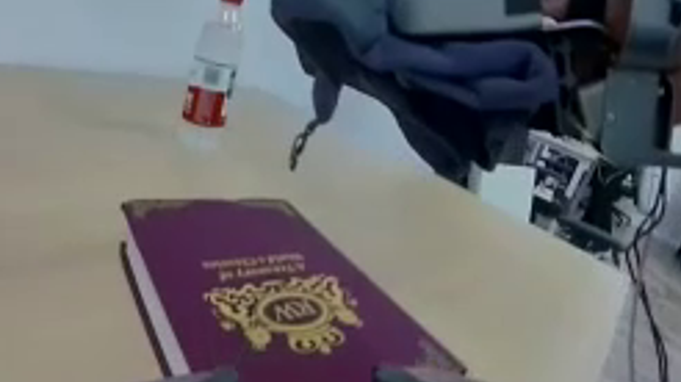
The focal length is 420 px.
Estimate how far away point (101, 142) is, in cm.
53.5
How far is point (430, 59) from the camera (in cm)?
20.2
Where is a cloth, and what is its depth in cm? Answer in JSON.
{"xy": [460, 98], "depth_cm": 20.5}
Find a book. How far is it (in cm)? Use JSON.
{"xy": [239, 286], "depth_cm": 25.3}
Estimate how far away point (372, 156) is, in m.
0.860
